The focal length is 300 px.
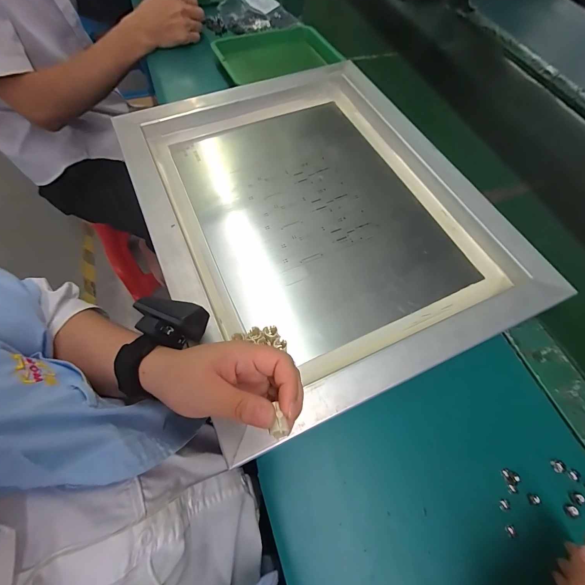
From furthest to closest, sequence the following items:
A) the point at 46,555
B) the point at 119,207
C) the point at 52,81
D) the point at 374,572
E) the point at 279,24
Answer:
the point at 119,207 → the point at 279,24 → the point at 52,81 → the point at 374,572 → the point at 46,555

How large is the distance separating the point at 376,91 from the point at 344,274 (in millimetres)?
344

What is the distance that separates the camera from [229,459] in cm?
24.8

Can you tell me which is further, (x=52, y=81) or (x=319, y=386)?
(x=52, y=81)

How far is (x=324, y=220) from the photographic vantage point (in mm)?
407

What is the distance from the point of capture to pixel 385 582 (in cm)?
23.0

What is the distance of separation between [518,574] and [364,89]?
0.634m

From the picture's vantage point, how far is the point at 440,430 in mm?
289

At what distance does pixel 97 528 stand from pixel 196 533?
108 millimetres

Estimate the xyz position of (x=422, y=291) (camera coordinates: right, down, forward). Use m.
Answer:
(0.157, -0.001, 0.361)

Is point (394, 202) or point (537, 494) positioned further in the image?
point (394, 202)

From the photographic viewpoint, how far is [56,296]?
30.3cm

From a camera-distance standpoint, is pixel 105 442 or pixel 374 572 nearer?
pixel 105 442

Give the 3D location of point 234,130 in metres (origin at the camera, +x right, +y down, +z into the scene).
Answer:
(-0.094, -0.261, 0.494)

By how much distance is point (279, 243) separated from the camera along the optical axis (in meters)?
0.386

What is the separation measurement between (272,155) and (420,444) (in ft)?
1.390

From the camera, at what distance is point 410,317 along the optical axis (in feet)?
1.124

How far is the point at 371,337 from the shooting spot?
0.328 m

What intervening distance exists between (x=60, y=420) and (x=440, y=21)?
1.070m

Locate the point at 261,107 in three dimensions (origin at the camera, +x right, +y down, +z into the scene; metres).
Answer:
(-0.051, -0.305, 0.508)

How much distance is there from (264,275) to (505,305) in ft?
0.890

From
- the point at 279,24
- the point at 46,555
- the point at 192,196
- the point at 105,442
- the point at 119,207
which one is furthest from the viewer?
the point at 119,207

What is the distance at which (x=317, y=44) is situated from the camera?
0.624m
